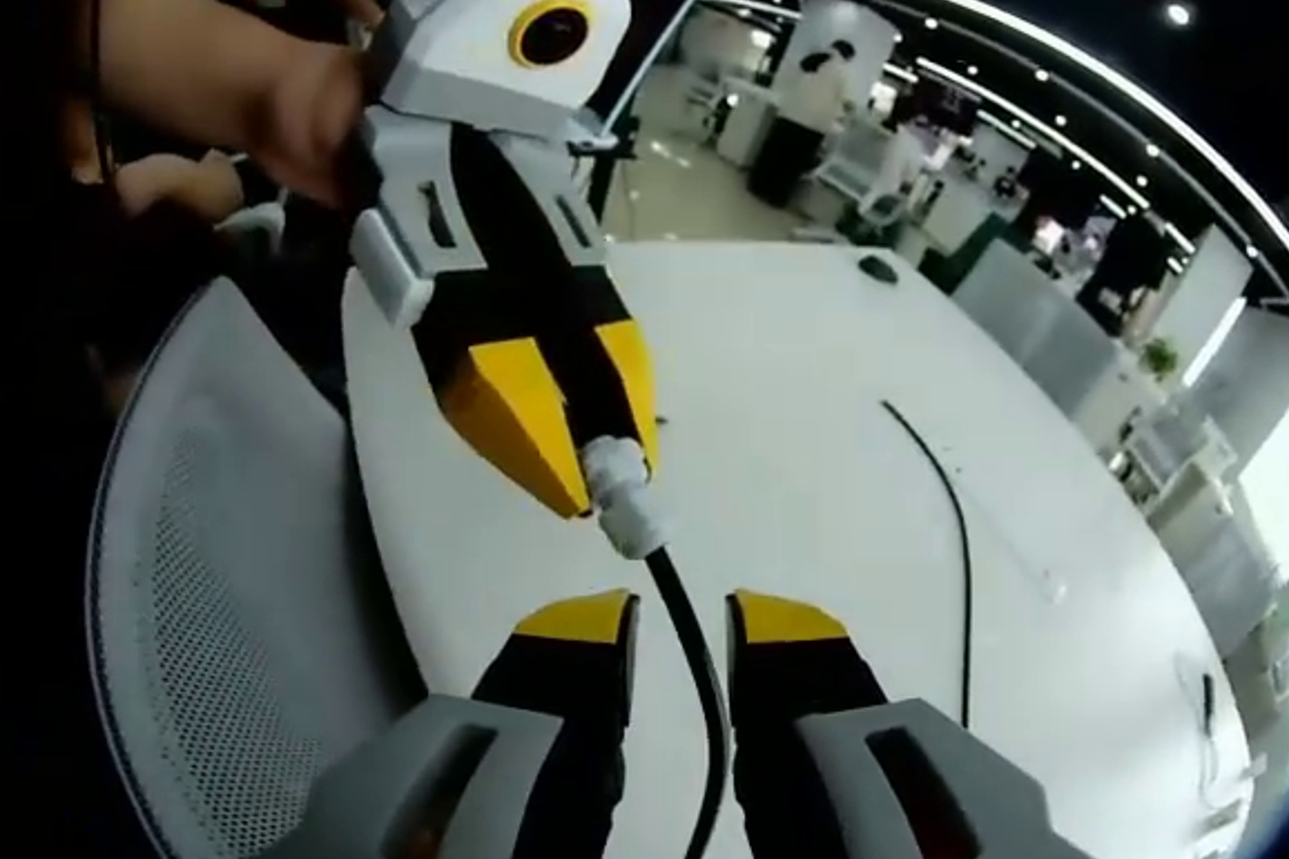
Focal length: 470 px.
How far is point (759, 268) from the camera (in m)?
0.742
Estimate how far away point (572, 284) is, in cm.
13.7
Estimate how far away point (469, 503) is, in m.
0.308
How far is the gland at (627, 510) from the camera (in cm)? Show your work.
Physical size ≈ 3.3 cm
Endpoints: (602, 438), (644, 559)
Size in the image = sqrt((644 - 602)^2 + (559 - 438)^2) = 128 px
Depth = focal length * physical size / size in the image = 470 * 3.3 / 128 = 12.1 cm
